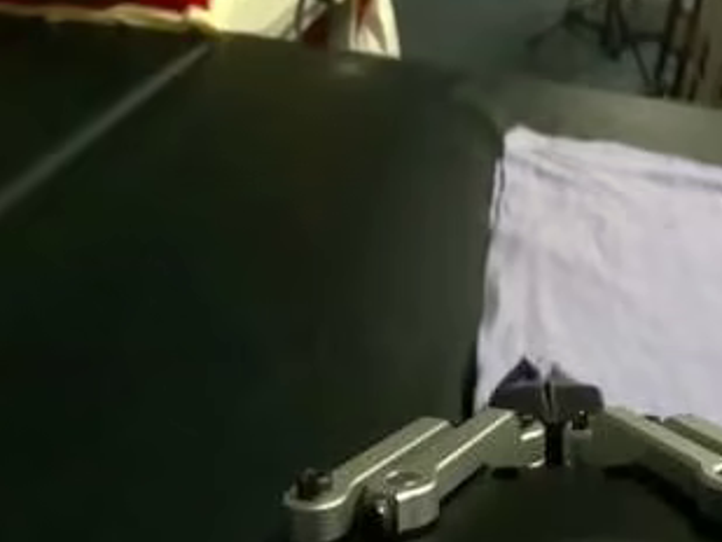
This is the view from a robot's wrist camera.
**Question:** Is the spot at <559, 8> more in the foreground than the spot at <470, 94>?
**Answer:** no

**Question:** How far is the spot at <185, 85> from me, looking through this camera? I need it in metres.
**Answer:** approx. 0.604 meters

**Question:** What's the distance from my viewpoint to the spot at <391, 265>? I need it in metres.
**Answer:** approx. 0.420 meters

